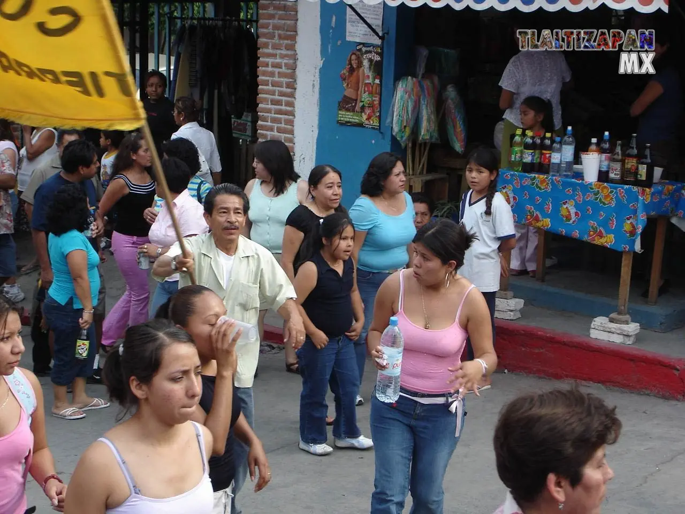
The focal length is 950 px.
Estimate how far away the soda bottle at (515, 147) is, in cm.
804.7
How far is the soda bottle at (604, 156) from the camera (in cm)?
751.2
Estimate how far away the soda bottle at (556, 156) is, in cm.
776.2
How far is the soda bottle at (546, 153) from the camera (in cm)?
791.0
